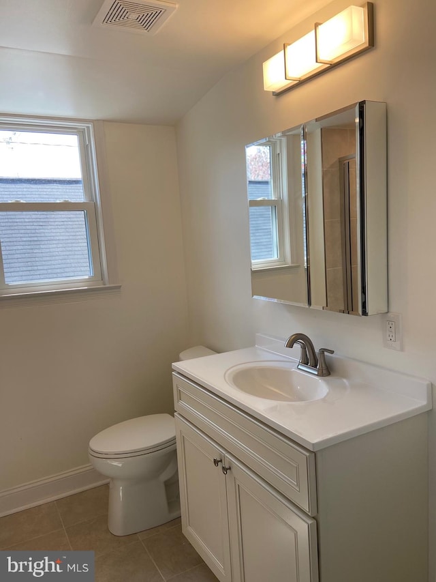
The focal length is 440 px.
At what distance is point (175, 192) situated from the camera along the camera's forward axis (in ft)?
9.45

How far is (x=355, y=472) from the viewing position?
1259 mm

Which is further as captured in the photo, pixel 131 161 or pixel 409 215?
pixel 131 161

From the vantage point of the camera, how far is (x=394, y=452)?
1.33m

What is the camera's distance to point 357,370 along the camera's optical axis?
1.61m

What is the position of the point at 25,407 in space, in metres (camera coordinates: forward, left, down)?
(2.54, 1.11, 0.67)

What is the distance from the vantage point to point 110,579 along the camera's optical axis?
1955 millimetres

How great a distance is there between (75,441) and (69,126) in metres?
1.89

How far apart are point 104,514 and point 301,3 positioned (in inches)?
102

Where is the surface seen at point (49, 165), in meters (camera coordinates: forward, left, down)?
(2.62, 1.00, -0.74)

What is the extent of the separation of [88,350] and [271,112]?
5.62ft

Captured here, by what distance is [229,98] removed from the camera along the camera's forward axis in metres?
2.21

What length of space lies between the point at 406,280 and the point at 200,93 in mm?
1590

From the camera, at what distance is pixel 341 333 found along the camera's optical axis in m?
1.68

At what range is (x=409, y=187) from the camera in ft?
4.52

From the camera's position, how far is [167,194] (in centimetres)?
286

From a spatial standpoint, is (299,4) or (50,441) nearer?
(299,4)

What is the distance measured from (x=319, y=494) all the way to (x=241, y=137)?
1.62 meters

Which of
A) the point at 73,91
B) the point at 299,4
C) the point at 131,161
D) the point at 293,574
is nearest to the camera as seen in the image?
the point at 293,574

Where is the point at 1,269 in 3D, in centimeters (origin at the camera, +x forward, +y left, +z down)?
(247, 121, -12)

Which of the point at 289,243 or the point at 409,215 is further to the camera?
the point at 289,243

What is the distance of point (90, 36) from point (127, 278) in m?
1.39

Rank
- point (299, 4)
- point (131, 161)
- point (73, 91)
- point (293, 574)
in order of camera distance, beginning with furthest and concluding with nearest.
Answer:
point (131, 161)
point (73, 91)
point (299, 4)
point (293, 574)
